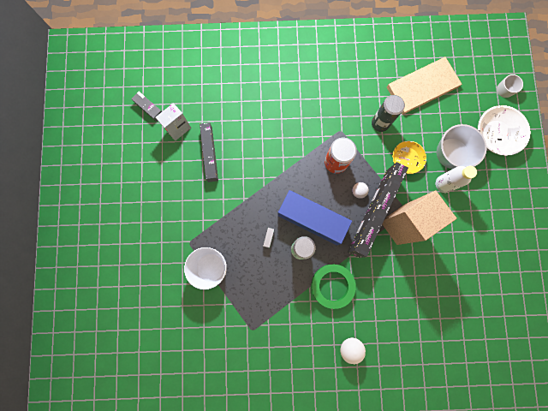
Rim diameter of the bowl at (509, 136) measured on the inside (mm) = 132
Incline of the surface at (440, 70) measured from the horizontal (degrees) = 0
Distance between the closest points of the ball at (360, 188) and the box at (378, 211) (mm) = 21
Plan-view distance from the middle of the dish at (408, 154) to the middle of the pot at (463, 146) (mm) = 132
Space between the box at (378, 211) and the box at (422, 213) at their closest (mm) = 11
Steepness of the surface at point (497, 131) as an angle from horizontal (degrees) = 0
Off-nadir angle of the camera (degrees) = 9
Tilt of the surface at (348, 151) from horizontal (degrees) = 0
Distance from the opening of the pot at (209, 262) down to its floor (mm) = 79
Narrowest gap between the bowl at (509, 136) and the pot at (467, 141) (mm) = 11
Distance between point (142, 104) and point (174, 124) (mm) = 144
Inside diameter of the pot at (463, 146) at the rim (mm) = 111
